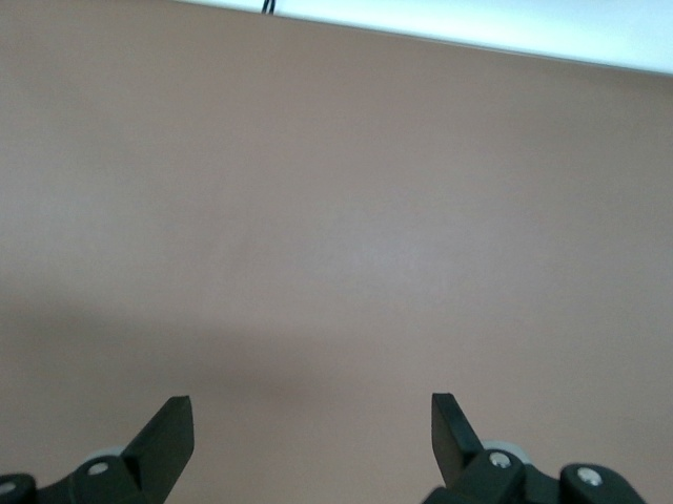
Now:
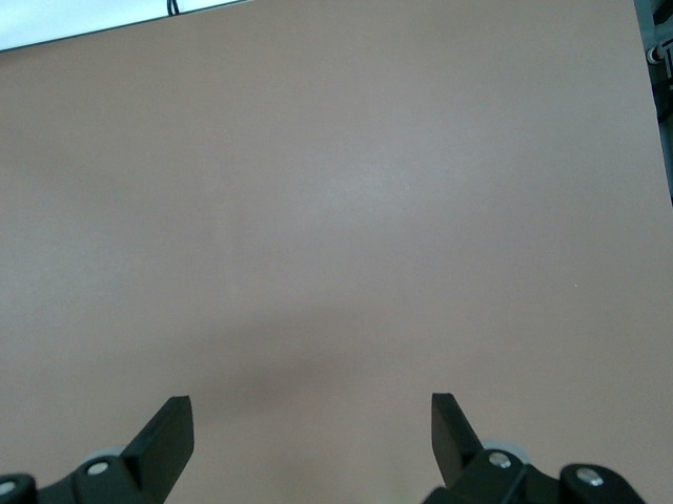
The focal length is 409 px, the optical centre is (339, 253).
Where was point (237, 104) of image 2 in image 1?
[293, 124]
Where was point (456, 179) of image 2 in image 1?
[504, 296]
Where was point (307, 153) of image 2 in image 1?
[348, 204]
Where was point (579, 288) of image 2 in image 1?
hidden
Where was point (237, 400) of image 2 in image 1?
hidden
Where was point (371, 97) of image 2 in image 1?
[441, 170]
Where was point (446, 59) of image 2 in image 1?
[538, 161]
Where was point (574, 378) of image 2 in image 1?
out of view
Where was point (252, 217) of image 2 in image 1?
[260, 250]
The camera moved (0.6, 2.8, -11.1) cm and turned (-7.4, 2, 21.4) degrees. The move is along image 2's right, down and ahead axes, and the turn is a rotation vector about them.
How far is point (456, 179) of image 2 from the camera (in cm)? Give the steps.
Match in image 1: (504, 296)
Lens distortion: small
Without the rotation = (504, 296) rotated by (7.4, -2, -21.4) degrees = (483, 184)
Disparity in x = 483 − 456 = 27 px
Pixels from centre = 483 − 339 = 144 px
Depth = (focal length × move right − pixels from centre × move ahead) ÷ disparity = (409 × 0.6 − 144 × (-11.1)) ÷ 27 = (245.4 − (-1598.4)) ÷ 27 = 1843.8 ÷ 27 = 68.3 cm
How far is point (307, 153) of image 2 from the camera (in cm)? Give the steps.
Match in image 1: (348, 204)
Lens distortion: small
Without the rotation = (348, 204) rotated by (7.4, -2, -21.4) degrees = (305, 153)
Disparity in x = 305 − 307 = -2 px, too small to triangulate
Depth ≈ 67.0 cm
